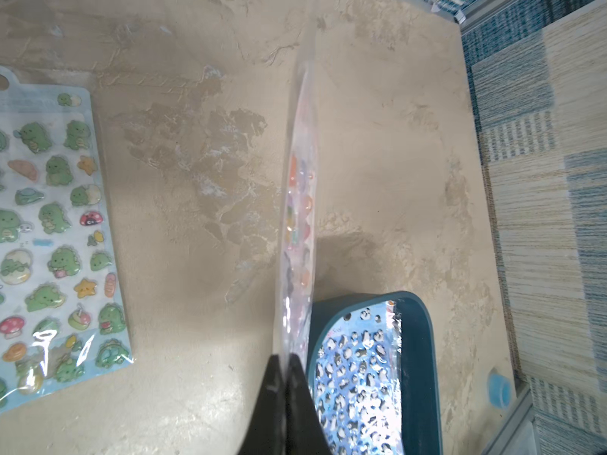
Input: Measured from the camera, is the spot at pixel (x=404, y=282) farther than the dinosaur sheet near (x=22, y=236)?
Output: yes
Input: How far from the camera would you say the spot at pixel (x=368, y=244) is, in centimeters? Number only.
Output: 32.8
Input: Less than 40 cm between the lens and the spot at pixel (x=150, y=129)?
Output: yes
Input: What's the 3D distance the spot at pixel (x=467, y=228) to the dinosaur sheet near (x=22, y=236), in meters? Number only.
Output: 0.569
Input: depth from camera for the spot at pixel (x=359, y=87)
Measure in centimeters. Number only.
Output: 33.3
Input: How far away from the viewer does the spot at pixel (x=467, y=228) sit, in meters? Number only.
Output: 0.474
